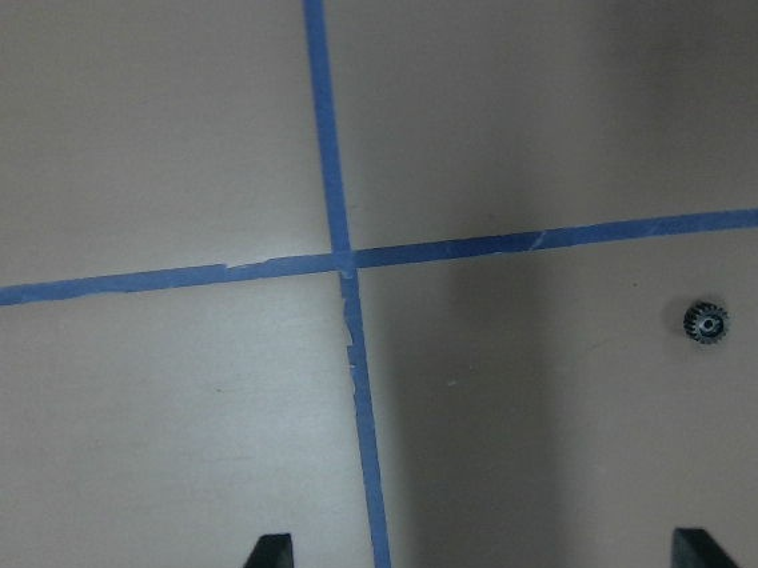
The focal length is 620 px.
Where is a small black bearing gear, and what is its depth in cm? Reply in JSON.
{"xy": [707, 320], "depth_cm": 33.5}
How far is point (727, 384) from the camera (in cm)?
34.7
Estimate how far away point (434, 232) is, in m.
0.328
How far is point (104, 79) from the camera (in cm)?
31.1
